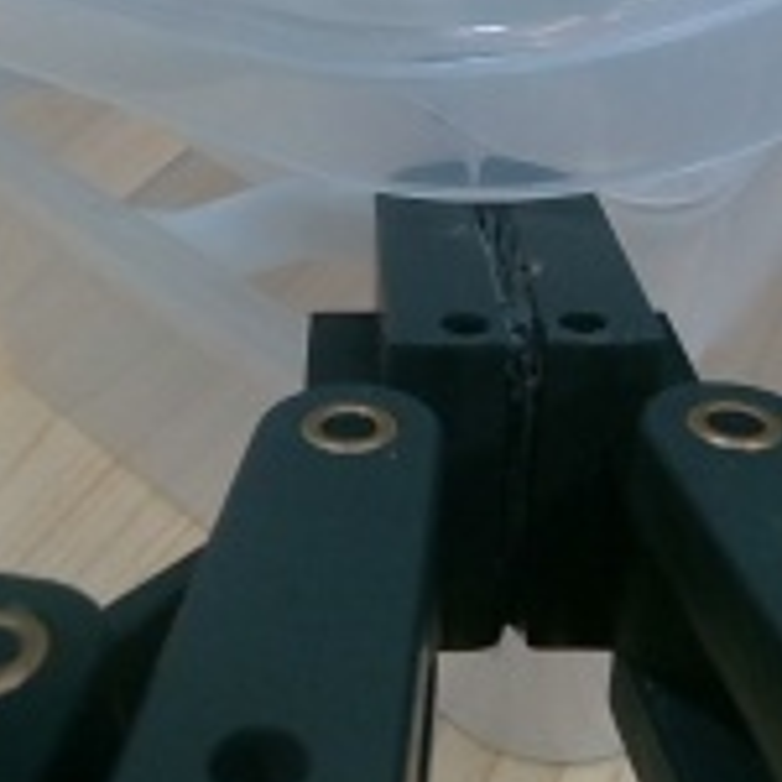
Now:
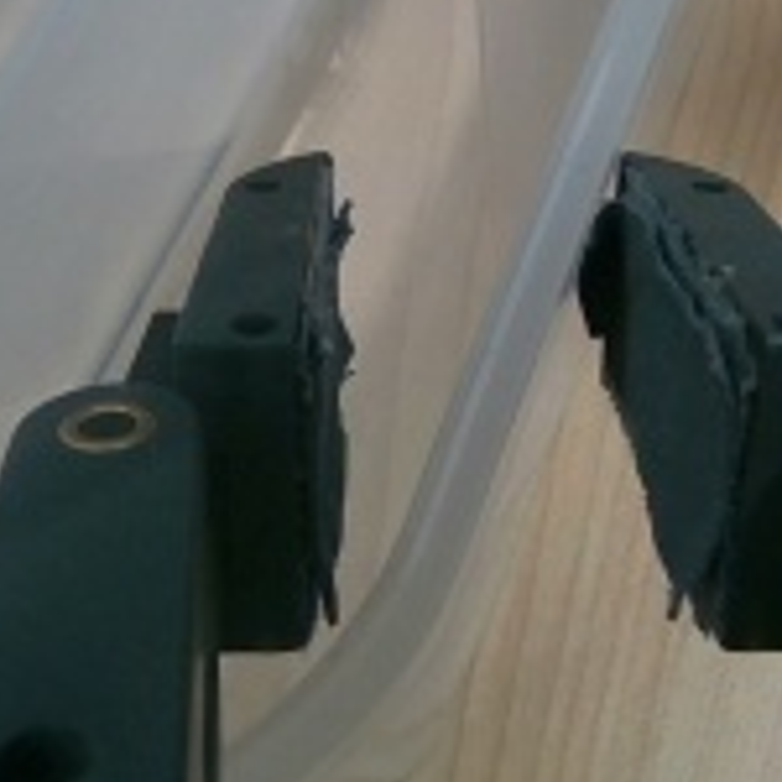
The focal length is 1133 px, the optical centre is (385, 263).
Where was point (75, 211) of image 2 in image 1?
hidden
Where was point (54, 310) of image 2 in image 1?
hidden
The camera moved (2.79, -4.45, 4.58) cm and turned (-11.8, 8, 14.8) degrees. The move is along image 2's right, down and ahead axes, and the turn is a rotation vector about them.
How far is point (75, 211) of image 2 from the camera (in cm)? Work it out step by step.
Same point in image 1: hidden, so can't triangulate
Depth by eye ≈ 21.9 cm
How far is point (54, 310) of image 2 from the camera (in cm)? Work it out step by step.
Same point in image 1: hidden, so can't triangulate
Depth by eye ≈ 20.9 cm
